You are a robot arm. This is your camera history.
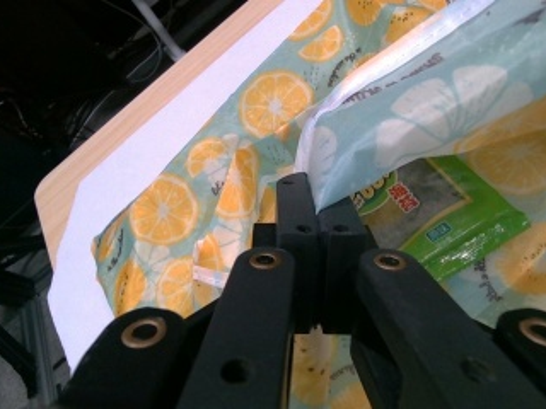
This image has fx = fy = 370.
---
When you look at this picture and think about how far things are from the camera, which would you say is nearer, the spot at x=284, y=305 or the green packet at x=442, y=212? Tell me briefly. I'd say the spot at x=284, y=305.
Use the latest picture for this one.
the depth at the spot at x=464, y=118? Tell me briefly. Its depth is about 8.2 centimeters.
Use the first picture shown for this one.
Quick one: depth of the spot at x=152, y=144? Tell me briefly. Depth: 37.9 centimeters.
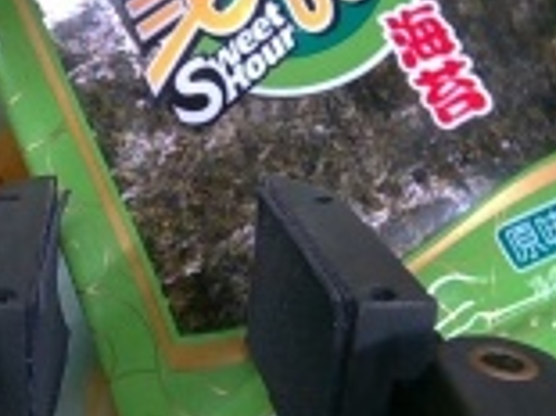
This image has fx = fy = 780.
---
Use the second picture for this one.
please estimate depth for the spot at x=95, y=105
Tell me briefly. Approximately 11.1 centimeters.
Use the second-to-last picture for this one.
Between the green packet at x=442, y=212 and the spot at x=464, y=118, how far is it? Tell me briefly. Roughly 13.2 centimeters in a straight line.
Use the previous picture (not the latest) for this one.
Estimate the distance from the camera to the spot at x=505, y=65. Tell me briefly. The camera is 7.9 centimeters from the spot at x=505, y=65.
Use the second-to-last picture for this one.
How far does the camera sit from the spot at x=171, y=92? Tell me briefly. I'd estimate 44.8 centimeters.
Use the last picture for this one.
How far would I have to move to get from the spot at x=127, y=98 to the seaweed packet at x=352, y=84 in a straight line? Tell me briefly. Approximately 3.5 centimeters.
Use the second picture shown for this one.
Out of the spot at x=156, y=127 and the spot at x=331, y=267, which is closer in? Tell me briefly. Pretty sure it's the spot at x=331, y=267.
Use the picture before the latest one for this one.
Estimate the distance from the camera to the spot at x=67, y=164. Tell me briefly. Depth: 46.9 centimeters.
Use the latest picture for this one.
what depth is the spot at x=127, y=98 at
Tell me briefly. 11.3 centimeters or so.
